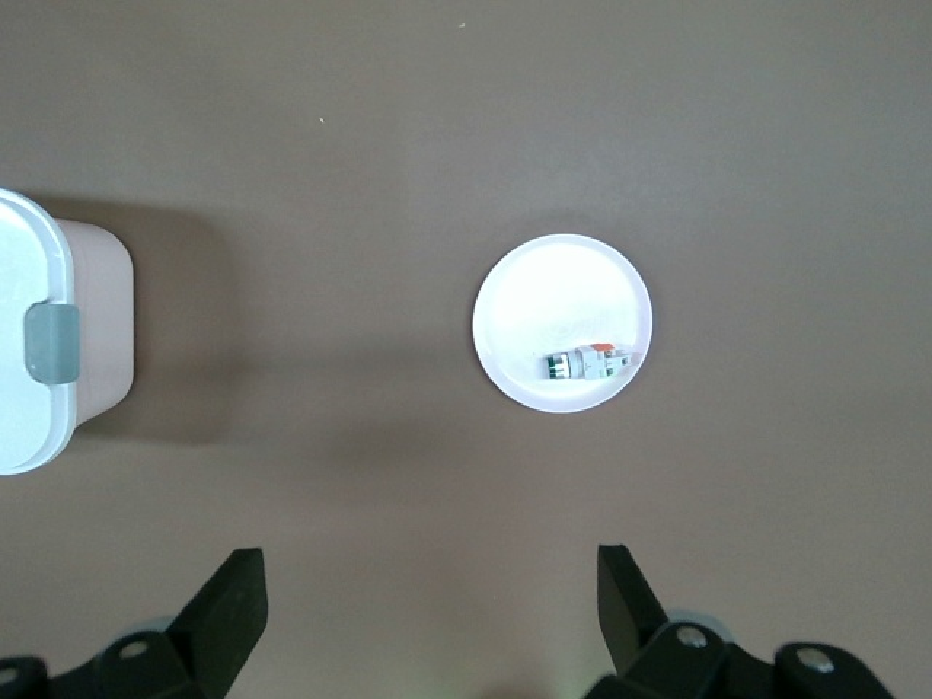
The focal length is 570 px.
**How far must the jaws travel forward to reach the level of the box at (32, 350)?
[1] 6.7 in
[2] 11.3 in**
[2] 11.3 in

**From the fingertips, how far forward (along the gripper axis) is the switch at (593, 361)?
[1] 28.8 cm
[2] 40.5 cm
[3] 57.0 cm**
[2] 40.5 cm

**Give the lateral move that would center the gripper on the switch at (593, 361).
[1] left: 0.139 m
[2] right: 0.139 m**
[2] right: 0.139 m

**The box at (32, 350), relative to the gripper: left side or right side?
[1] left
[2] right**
[1] left

